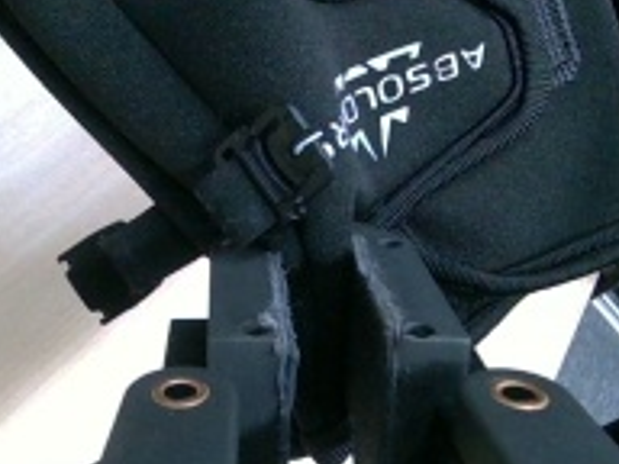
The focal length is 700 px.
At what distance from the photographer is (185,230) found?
9.9cm

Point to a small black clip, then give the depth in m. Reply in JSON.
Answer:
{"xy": [256, 182], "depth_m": 0.094}

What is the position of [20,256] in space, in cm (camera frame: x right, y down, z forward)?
(-8.8, 0.7, 20.7)

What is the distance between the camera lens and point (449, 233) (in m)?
0.134

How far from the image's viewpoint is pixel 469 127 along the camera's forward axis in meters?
0.131

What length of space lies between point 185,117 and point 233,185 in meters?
0.011

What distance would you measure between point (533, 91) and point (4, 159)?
0.525 ft

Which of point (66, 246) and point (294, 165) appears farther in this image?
point (66, 246)

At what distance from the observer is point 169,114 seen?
94 millimetres

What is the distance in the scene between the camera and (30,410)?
0.627 feet

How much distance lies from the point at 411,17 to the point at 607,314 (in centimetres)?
138.9

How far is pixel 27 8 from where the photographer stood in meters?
0.085

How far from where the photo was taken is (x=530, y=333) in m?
0.315

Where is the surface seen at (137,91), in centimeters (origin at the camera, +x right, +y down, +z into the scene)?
(-2.3, -1.9, 9.2)

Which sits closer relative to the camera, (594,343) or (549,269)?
(549,269)

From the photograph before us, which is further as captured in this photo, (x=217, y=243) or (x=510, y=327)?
(x=510, y=327)

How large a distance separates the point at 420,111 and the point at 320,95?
0.029 meters

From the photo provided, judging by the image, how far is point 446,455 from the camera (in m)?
0.079
